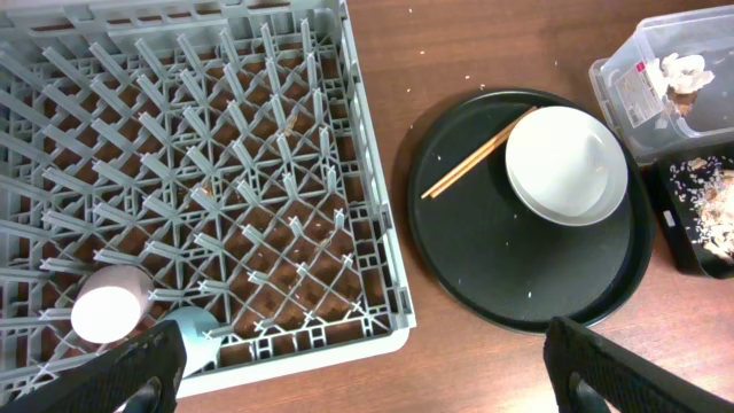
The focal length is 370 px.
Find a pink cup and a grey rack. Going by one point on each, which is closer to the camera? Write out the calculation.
Pink cup: at (111, 310), depth ≈ 36.9 cm
Grey rack: at (379, 207), depth ≈ 44.8 cm
Compare the depths: 36.9 < 44.8
Closer to the camera: pink cup
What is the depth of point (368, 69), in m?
0.590
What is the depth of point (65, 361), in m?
0.440
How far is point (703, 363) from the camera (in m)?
0.512
